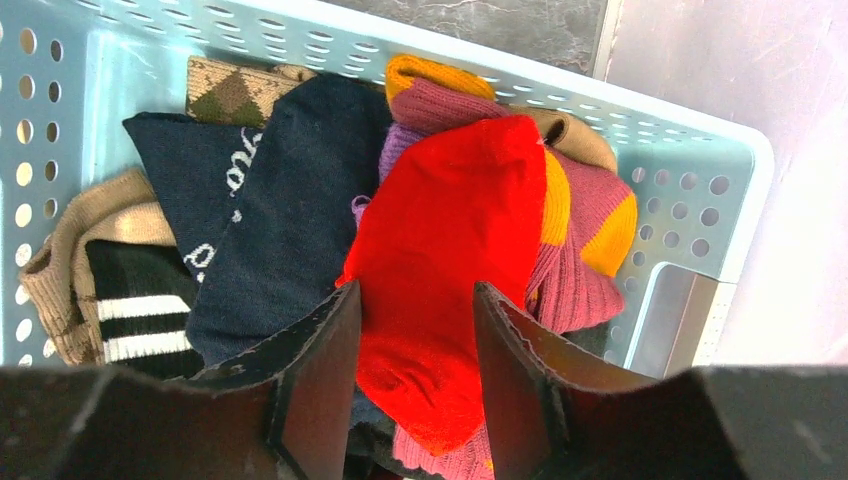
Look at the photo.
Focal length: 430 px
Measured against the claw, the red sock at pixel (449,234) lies right.
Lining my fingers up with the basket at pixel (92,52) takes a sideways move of 12.9cm left.
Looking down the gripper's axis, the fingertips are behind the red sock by 1.0cm.
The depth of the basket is 17.0cm.
